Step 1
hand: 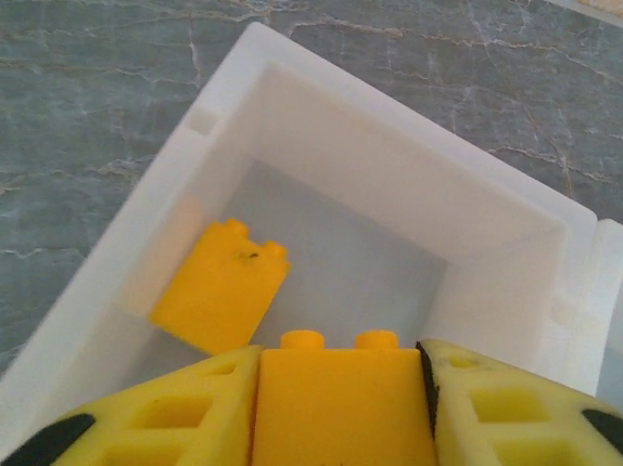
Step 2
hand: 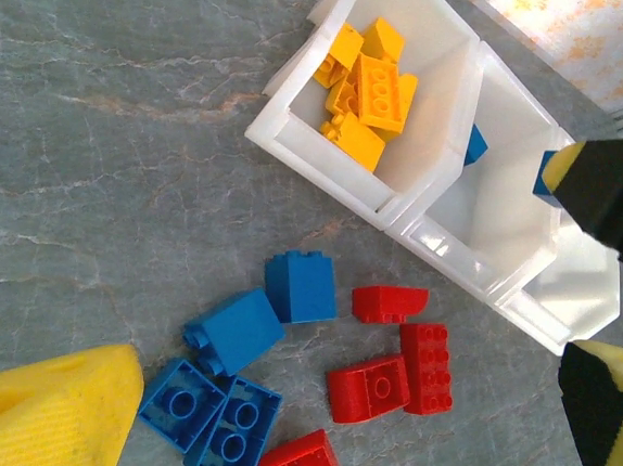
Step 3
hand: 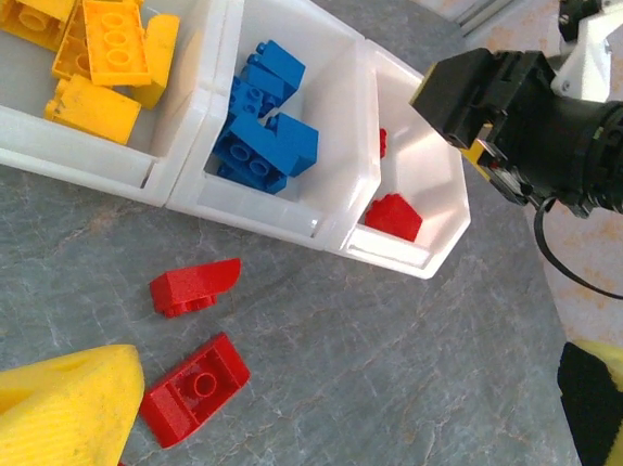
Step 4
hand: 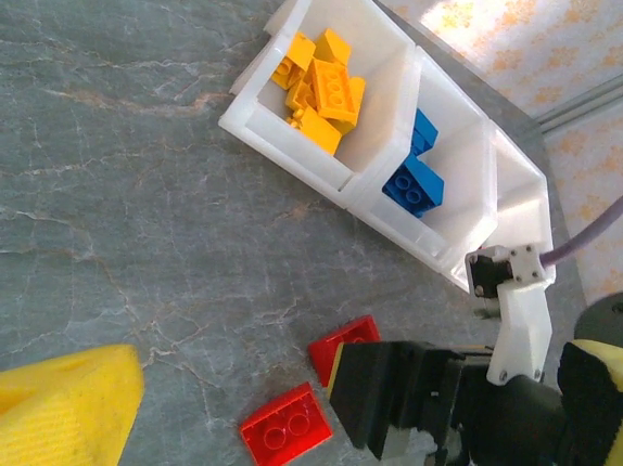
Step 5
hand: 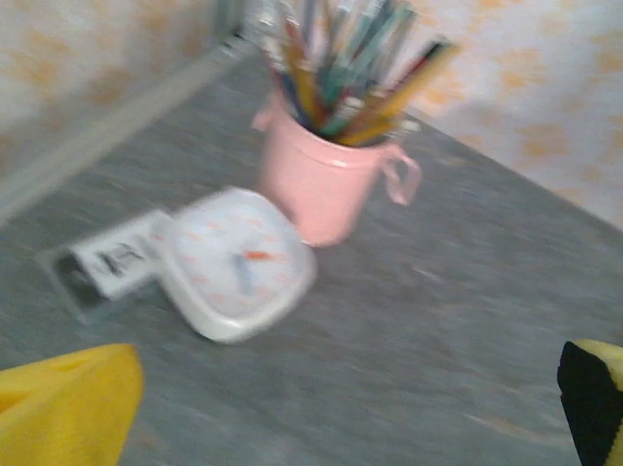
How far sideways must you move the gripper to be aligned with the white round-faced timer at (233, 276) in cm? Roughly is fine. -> left 8
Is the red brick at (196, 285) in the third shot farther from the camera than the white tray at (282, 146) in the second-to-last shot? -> no
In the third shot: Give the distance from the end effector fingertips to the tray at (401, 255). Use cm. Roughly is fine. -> 27
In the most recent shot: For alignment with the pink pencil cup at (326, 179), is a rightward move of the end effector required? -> no
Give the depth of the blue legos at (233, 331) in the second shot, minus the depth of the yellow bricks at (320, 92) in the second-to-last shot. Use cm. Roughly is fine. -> -13
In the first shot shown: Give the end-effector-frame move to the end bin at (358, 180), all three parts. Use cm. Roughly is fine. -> right 0, then up 1, then forward 8
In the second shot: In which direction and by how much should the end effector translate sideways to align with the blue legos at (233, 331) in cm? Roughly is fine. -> left 6
